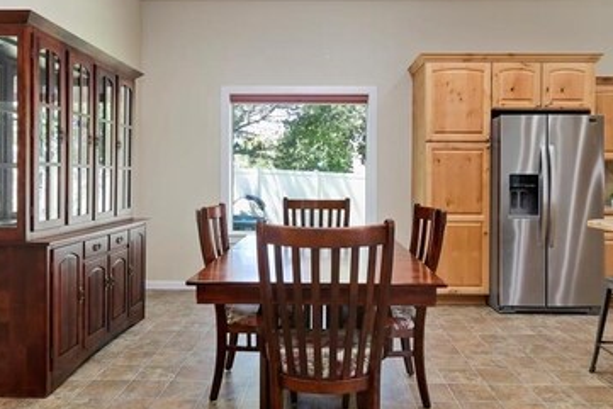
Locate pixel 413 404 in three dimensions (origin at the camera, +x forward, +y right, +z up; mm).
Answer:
(2696, 559, -1037)

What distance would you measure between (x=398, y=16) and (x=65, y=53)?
3.33 metres

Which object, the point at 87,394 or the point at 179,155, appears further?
the point at 179,155

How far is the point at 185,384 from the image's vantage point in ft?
9.76

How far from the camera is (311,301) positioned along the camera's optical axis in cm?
187

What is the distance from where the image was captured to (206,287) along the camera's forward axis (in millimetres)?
2098

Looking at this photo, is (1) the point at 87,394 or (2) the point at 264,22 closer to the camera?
(1) the point at 87,394

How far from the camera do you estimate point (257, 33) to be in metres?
5.17

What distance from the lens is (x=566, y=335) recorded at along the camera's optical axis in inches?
155

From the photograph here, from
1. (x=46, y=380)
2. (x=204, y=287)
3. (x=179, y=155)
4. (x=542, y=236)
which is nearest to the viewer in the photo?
(x=204, y=287)

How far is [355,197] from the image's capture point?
5.43 meters

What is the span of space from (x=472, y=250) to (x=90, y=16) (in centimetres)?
387

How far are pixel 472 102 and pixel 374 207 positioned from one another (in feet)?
4.69

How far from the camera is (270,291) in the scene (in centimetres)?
192

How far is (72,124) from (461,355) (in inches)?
116

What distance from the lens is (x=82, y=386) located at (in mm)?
2941

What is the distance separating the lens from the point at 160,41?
17.1 feet

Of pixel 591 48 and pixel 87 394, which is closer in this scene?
pixel 87 394

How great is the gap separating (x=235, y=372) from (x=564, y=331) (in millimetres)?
2611

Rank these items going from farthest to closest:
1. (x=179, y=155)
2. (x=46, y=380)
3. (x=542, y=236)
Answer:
(x=179, y=155)
(x=542, y=236)
(x=46, y=380)

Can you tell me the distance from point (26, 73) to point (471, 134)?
11.7 ft

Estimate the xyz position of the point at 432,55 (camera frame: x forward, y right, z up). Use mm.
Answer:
(4543, 1149, 1371)

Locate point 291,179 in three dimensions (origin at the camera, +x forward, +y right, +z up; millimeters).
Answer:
(5481, -162, 287)
